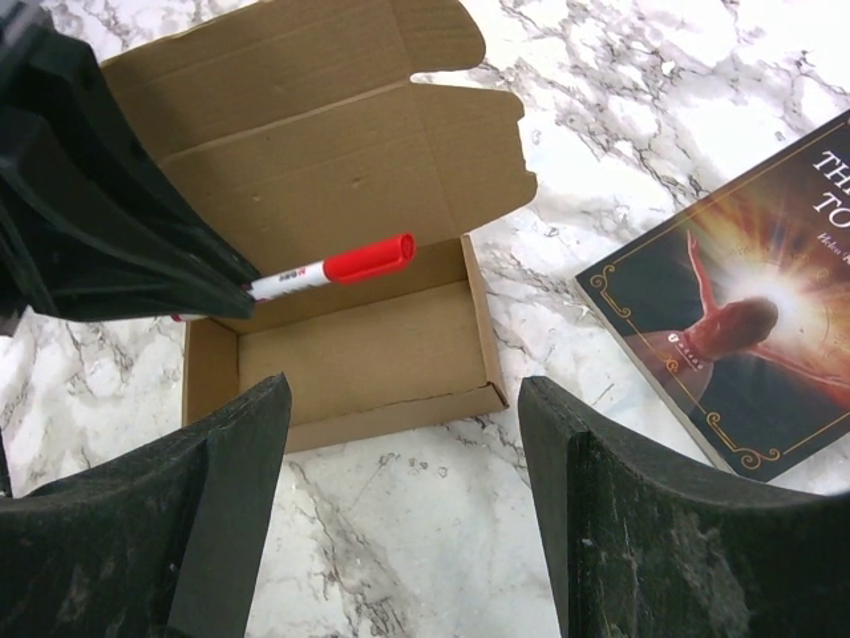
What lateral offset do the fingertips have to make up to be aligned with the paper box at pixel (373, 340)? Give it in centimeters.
Probably 2.6 cm to the left.
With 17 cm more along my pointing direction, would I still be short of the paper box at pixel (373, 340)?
Nope.
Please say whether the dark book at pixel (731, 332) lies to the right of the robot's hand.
Yep.
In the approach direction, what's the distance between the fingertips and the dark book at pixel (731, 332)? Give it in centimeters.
About 8.9 cm, forward only.
